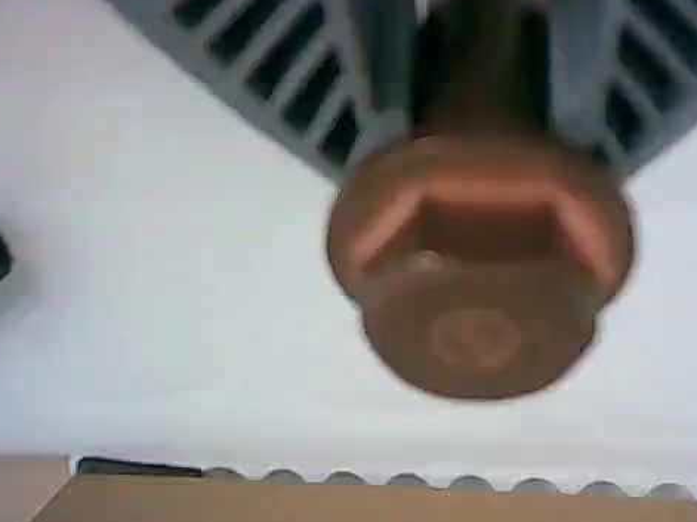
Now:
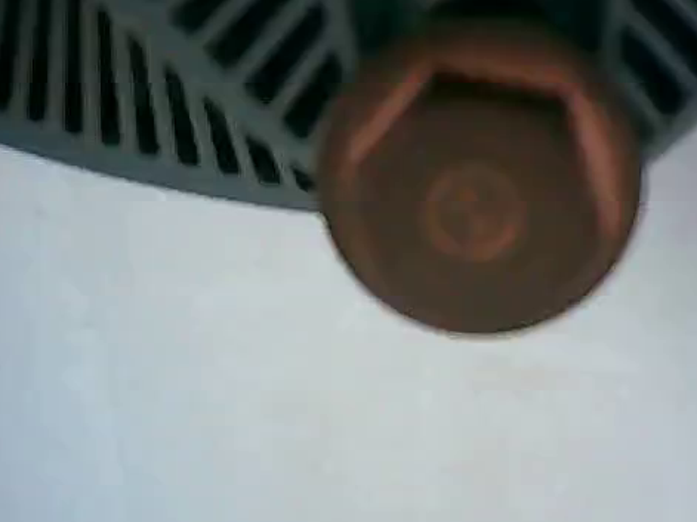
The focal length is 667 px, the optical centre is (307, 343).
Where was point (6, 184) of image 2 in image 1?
[243, 465]
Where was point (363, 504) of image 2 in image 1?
out of view
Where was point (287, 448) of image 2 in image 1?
out of view
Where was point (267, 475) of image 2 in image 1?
out of view
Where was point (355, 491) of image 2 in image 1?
out of view
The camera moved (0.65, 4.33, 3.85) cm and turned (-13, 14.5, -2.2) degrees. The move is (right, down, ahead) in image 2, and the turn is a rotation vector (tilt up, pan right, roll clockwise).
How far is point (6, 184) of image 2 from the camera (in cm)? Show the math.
In image 1: (243, 465)
Lens distortion: small
With the camera's turn undone = (243, 465) rotated by (13, -14.5, 2.2) degrees = (64, 308)
Parallax in y = 308 − 184 = 124 px
Pixels from centre = 308 − 343 = -35 px
Depth = (focal length × move down − pixels from centre × move ahead) ÷ parallax = (667 × 4.33 − (-35) × 3.85) ÷ 124 = (2888.11 − (-134.75)) ÷ 124 = 3022.86 ÷ 124 = 24.4 cm
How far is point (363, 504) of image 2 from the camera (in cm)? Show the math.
In image 1: out of view, so can't triangulate
Estimated depth ≈ 27.6 cm
